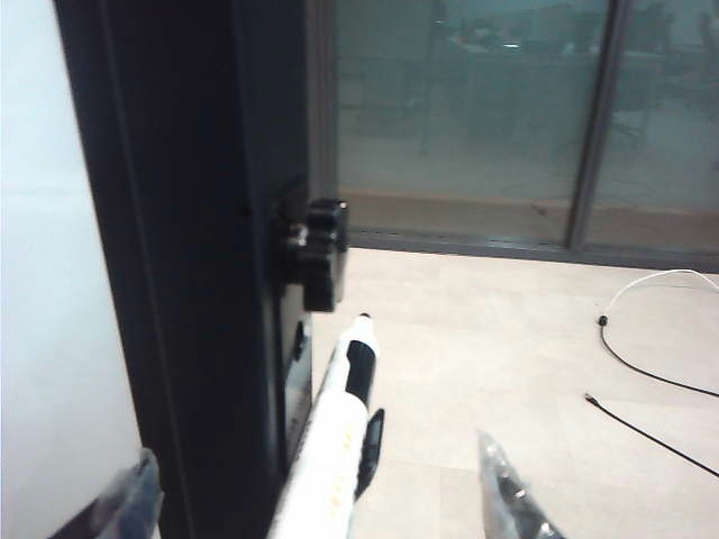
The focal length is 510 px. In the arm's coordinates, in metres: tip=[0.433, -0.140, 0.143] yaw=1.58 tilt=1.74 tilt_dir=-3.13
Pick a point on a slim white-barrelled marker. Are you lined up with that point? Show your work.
Slim white-barrelled marker: pixel (337, 434)
Spot straight below the gripper: (317, 505)
Error right in the image: about 0.002 m
Error up in the image: about 0.019 m
Image right, in the arm's axes = (cos(yaw), sin(yaw)) = (cos(1.58), sin(1.58)) = (-0.009, 1.000)
Image up, in the arm's axes = (-sin(yaw), cos(yaw)) = (-1.000, -0.009)
Move = error right * image right + error up * image up = 0.002 * (-0.009, 1.000) + 0.019 * (-1.000, -0.009) = (-0.019, 0.002) m
New position = tip + move = (0.433, -0.140) + (-0.019, 0.002) = (0.414, -0.138) m
Distance to move = sqrt((-0.019)^2 + 0.002^2) = 0.019 m
Lined up (within 0.02 m)? 0.019 < 0.02, so yes
